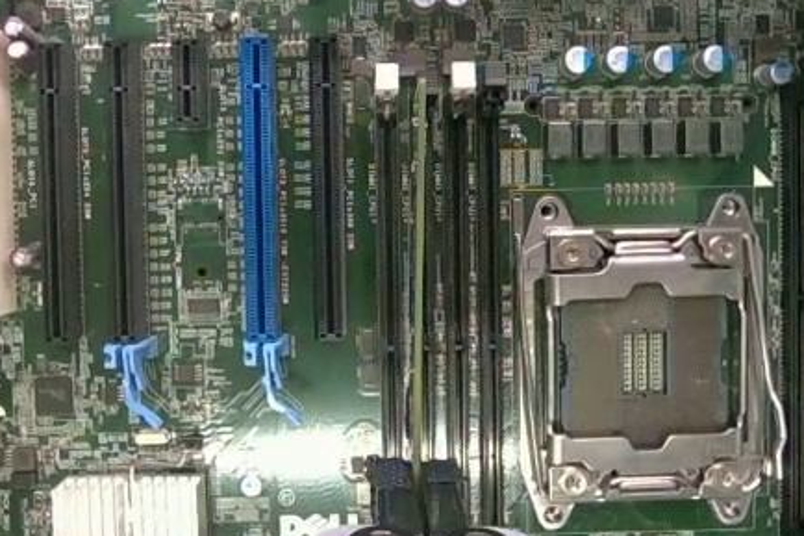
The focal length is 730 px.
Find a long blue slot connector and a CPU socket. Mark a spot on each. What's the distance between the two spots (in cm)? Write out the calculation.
Long blue slot connector: pixel (265, 345), depth: about 21.6 cm
CPU socket: pixel (645, 379), depth: about 22.4 cm
Offset in the image plane: about 11.6 cm
Depth offset = 22.4 - 21.6 = 0.8 cm
Straight-line distance = sqrt(offset in the image plane^2 + depth offset^2) = sqrt(11.6^2 + 0.8^2) = 11.6 cm
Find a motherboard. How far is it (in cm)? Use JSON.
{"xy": [530, 191], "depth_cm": 22.5}
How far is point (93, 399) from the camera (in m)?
0.23
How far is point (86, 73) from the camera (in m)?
0.22
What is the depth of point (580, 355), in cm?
22.3
